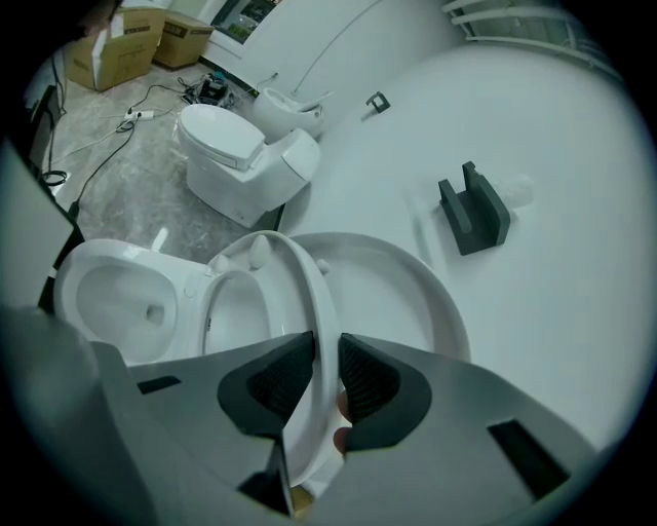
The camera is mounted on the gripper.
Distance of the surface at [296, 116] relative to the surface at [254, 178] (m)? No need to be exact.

1.03 meters

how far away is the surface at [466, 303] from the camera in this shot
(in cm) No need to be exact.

23 centimeters

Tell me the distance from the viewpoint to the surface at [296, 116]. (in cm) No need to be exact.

108 centimeters

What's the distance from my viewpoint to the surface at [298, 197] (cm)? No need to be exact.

107 centimeters

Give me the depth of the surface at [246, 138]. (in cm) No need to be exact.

60 centimeters

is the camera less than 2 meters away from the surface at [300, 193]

Yes

